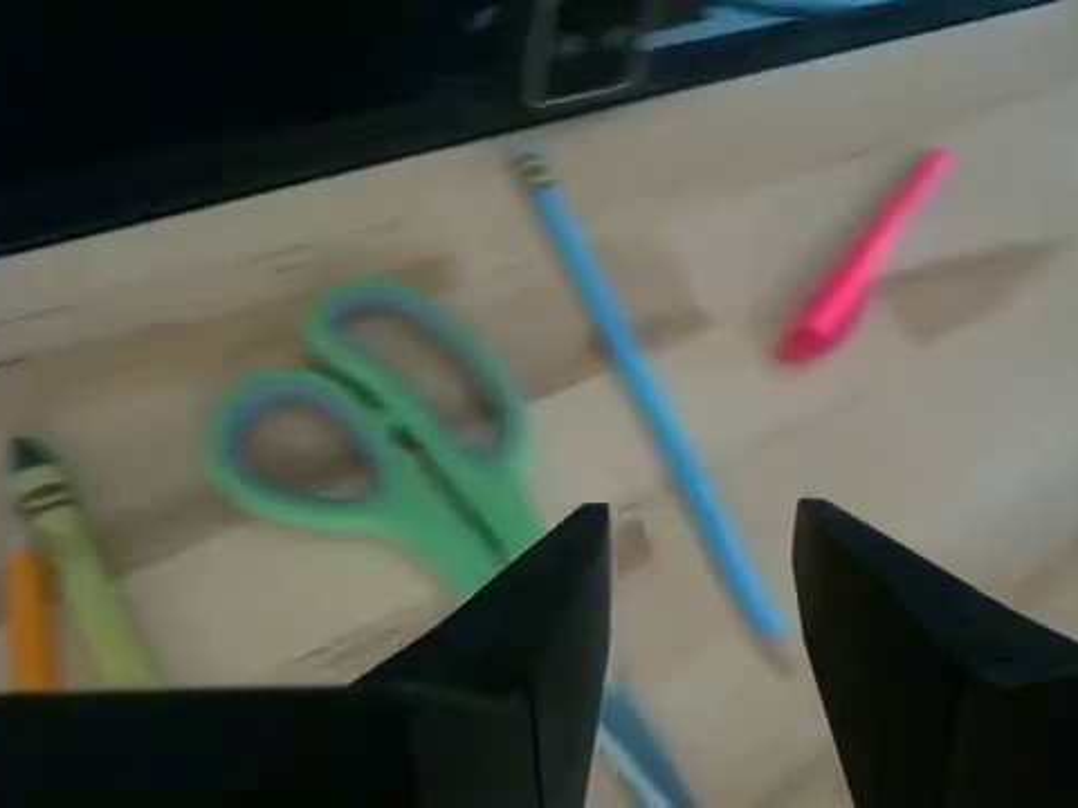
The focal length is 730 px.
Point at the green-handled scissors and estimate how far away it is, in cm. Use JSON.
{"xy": [445, 503], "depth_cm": 19.6}
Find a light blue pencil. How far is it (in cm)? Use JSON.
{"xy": [764, 618], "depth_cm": 21.0}
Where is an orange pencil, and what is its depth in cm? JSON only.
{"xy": [25, 575], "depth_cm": 16.5}
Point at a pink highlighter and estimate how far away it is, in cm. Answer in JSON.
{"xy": [834, 306], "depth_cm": 25.0}
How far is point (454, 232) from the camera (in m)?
0.231
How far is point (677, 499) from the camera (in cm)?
21.7
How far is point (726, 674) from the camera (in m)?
0.201
